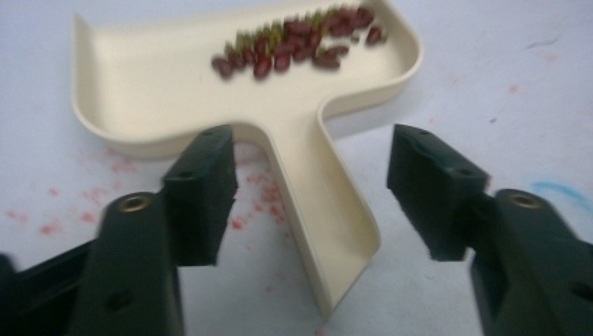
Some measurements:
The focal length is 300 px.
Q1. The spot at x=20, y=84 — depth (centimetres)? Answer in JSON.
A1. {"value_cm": 16.0}

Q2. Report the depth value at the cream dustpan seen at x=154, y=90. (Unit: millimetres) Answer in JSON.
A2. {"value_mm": 162}

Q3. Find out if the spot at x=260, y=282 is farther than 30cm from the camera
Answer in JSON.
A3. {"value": false}

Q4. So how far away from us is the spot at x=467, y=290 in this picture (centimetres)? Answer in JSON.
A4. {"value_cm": 12.2}

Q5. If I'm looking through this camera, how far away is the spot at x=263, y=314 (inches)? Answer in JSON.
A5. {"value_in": 4.5}

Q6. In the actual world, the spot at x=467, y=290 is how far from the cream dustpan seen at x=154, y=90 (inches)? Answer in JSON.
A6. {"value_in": 6.9}

